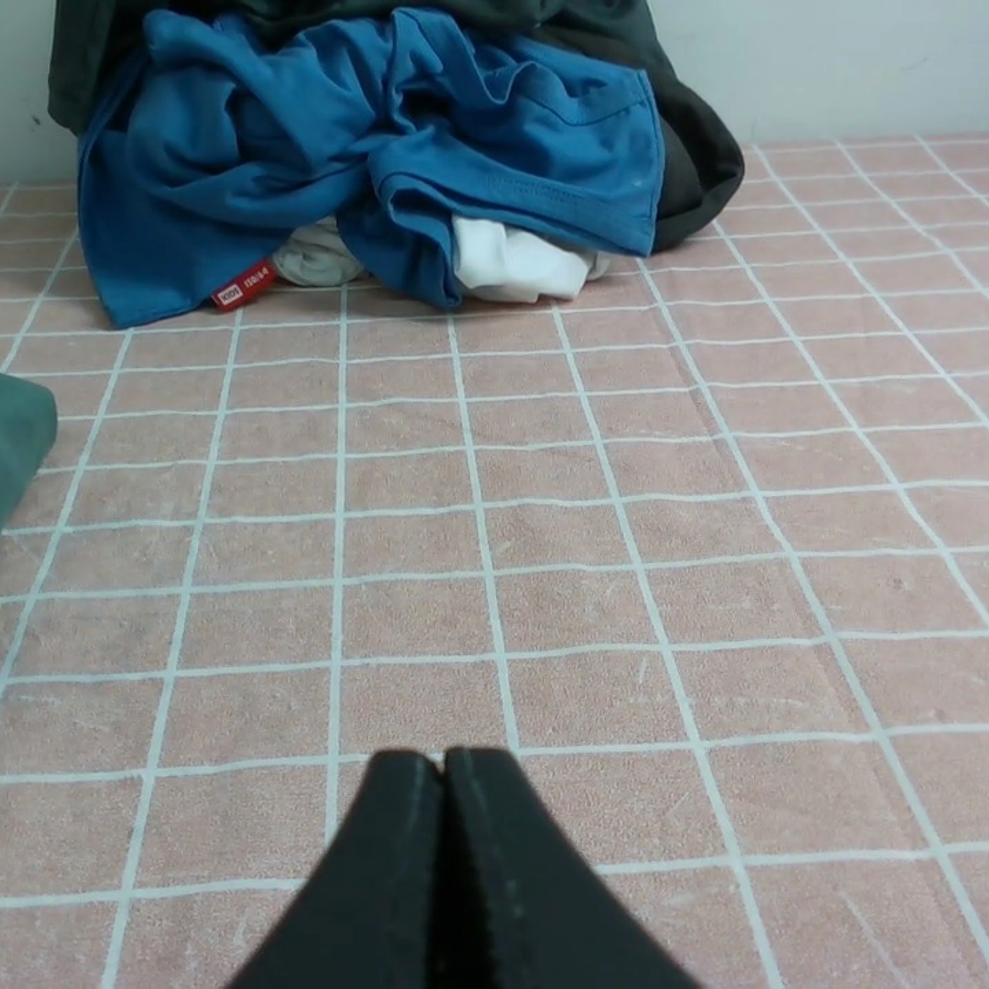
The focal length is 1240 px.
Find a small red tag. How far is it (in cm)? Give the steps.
Pixel: (238, 293)
Edge pixels: (217, 307), (274, 268)
Apparent size = √((274 − 217)² + (307 − 268)²) = 69 px
Real size ≈ 3.2 cm
Depth = focal length × real size ÷ apparent size = 1240 × 3.2 ÷ 69 = 57.5 cm
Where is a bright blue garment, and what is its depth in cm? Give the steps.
Pixel: (396, 125)
Edge pixels: (79, 172), (662, 139)
Apparent size = √((662 − 79)² + (172 − 139)²) = 584 px
Real size ≈ 26.8 cm
Depth = focal length × real size ÷ apparent size = 1240 × 26.8 ÷ 584 = 56.9 cm
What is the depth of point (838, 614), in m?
0.385
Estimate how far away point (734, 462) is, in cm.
46.1
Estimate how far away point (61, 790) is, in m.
0.335
